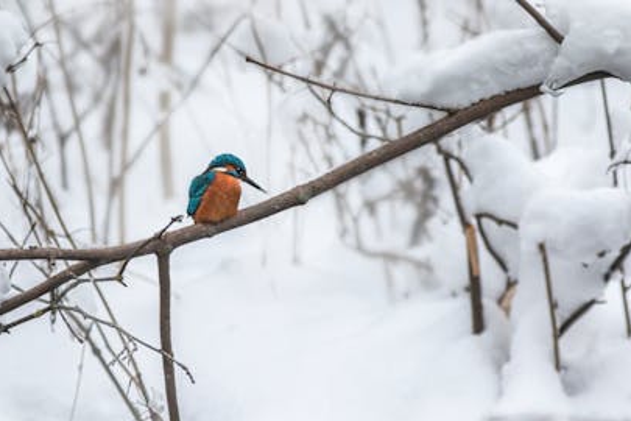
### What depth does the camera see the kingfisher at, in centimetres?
182cm

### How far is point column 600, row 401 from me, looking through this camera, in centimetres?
224cm

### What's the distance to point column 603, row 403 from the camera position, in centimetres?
224cm

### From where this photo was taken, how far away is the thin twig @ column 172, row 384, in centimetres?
190cm

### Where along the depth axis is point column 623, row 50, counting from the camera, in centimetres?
174cm

